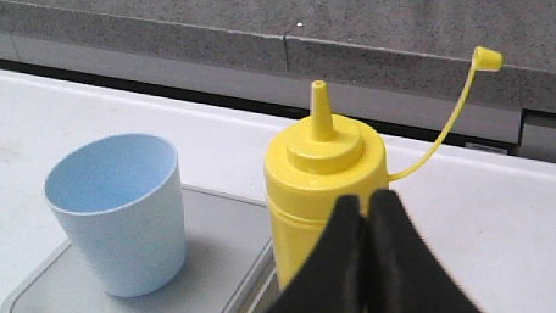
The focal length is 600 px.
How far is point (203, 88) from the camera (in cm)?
64.8
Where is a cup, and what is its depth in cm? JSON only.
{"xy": [114, 193], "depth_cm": 39.2}
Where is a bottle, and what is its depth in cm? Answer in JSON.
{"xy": [327, 156], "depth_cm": 28.0}
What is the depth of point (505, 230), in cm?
47.0
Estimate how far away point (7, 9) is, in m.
0.668
